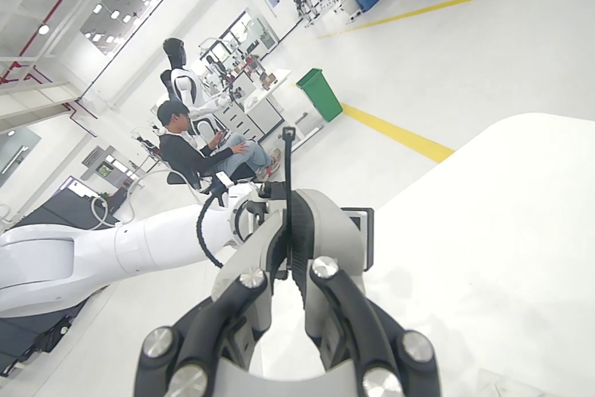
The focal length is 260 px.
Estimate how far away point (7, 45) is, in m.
4.52
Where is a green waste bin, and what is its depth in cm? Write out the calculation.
Location: (312, 84)
Opposite edges: (306, 74), (338, 114)
Size in the image = sqrt((338 - 306)^2 + (114 - 74)^2) = 51 px
Physical size ≈ 47.9 cm
Depth = focal length * physical size / size in the image = 260 * 47.9 / 51 = 244.2 cm
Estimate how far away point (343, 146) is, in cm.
210.7
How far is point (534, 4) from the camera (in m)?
1.71
